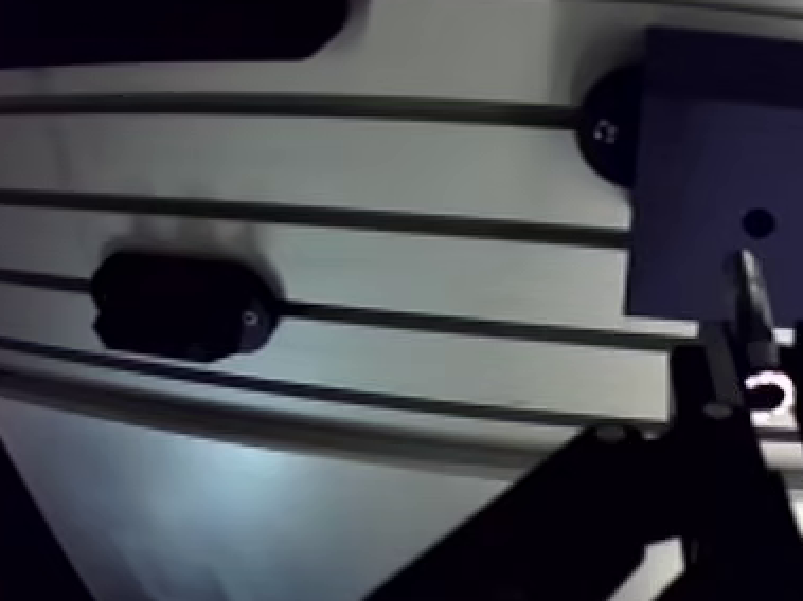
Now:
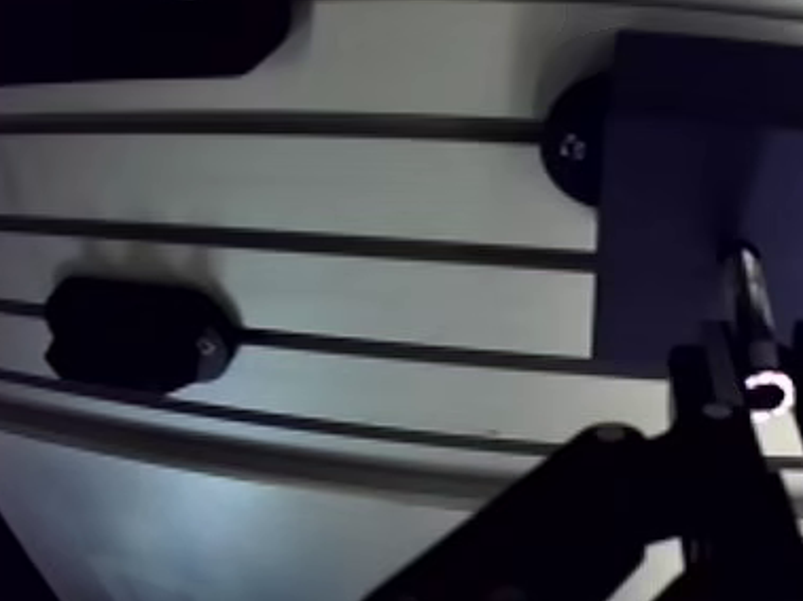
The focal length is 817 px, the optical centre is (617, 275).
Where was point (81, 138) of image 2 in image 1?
[137, 118]
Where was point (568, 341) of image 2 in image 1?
[602, 315]
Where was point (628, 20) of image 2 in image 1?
[656, 17]
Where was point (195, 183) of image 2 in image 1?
[248, 161]
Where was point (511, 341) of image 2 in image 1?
[541, 314]
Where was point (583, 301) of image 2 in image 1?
[617, 277]
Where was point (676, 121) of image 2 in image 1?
[705, 102]
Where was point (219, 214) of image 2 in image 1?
[269, 192]
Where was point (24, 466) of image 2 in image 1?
[57, 440]
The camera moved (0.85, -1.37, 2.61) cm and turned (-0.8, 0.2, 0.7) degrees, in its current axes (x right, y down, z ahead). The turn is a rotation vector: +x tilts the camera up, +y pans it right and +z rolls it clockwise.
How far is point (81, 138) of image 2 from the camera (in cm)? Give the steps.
Match in image 1: (137, 118)
Lens distortion: too large to triangulate
Depth: about 27.2 cm
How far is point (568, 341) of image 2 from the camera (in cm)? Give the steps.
Match in image 1: (602, 315)
Lens distortion: small
With the camera's turn undone = (602, 315) rotated by (0.8, -0.2, -0.7) degrees = (600, 304)
Parallax in y = 304 - 341 = -37 px
Pixels from centre = 304 - 275 = 29 px
Depth = (focal length * move down - pixels from centre * move ahead) / parallax = (817 * (-1.37) - 29 * 2.61) / (-37) = (-1119.29 - 75.69) / (-37) = -1194.98 / (-37) = 32.3 cm
